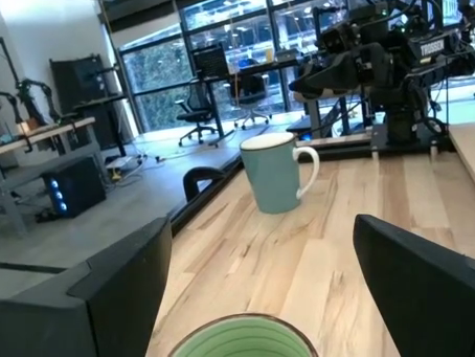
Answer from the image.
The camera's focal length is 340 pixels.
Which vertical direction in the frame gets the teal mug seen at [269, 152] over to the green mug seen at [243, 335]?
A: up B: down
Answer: B
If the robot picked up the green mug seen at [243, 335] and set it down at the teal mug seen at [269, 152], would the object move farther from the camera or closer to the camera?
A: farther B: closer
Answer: A
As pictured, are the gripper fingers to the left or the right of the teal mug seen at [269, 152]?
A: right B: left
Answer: B
